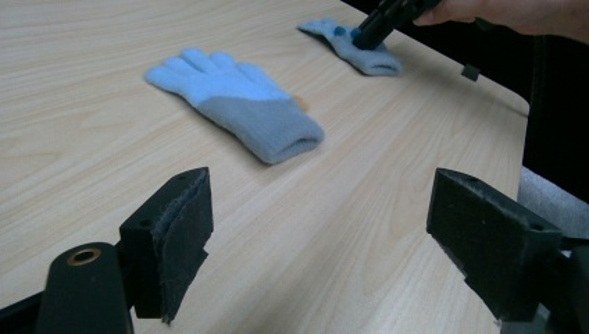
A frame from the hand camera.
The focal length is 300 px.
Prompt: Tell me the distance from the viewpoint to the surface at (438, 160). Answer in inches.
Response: It's about 9.8 inches away.

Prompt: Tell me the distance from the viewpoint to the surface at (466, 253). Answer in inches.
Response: It's about 3.2 inches away.

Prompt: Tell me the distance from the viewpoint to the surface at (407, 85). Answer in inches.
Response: It's about 13.1 inches away.

